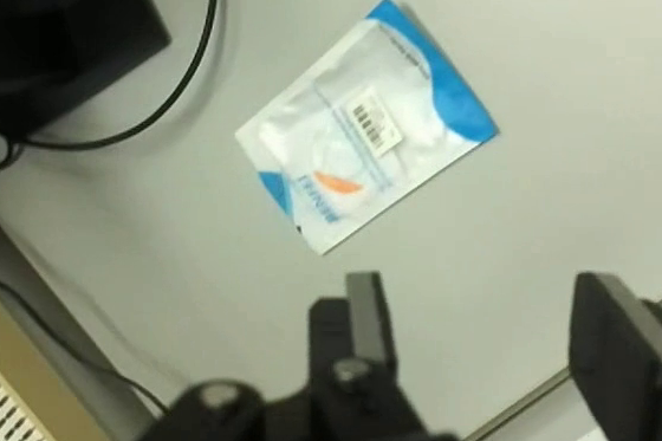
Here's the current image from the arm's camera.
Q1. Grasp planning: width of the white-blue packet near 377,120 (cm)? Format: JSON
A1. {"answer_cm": 13.5}

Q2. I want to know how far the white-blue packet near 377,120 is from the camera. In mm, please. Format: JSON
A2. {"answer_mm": 720}

